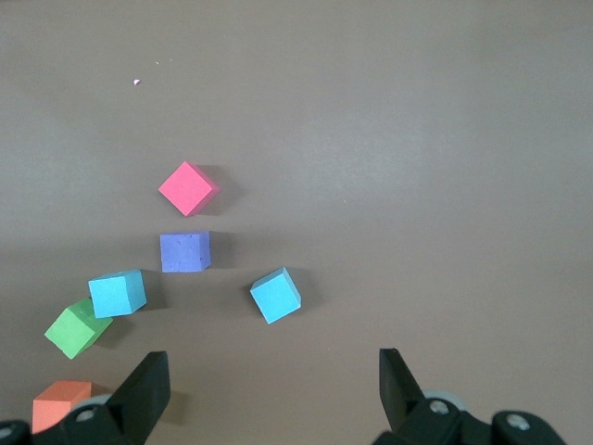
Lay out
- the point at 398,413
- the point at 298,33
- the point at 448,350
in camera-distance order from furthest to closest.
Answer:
the point at 448,350 > the point at 298,33 > the point at 398,413

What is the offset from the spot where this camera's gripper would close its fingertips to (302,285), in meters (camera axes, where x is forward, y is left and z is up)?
(0.452, -0.018, -0.045)

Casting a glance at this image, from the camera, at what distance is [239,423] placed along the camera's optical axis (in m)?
0.637

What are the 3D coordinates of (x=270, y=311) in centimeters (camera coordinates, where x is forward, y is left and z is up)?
(56.2, 4.5, -13.6)

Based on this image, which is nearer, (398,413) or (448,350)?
(398,413)

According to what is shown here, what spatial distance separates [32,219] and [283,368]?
0.501 metres

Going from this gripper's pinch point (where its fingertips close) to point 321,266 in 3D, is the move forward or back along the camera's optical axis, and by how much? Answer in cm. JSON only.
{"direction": "forward", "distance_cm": 45.0}

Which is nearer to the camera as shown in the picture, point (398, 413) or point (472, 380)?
point (398, 413)

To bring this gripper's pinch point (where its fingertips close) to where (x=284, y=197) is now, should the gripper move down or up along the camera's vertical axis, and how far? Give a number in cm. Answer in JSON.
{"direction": "up", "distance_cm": 10.4}

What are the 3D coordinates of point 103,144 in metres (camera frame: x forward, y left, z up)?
(0.596, 0.327, 0.134)

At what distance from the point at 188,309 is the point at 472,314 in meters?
0.493

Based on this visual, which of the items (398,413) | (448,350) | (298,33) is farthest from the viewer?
(448,350)

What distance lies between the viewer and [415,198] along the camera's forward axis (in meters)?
0.604

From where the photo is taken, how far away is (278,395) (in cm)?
63.2

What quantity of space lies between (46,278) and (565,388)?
93.2 centimetres

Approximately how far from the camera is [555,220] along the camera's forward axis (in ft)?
1.992

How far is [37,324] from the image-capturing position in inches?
24.45

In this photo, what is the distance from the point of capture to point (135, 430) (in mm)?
119

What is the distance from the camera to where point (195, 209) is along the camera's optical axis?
56.7 centimetres

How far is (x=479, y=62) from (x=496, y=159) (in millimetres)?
163

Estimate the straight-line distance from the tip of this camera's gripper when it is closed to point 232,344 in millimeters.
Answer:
496

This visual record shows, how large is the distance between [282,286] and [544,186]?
18.61 inches

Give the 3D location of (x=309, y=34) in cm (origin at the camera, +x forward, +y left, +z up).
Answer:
(58.3, -1.7, 30.9)

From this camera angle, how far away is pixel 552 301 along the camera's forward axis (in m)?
0.619

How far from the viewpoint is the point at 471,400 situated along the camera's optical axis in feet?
2.079

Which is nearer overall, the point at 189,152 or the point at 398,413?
the point at 398,413

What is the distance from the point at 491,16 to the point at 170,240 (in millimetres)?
629
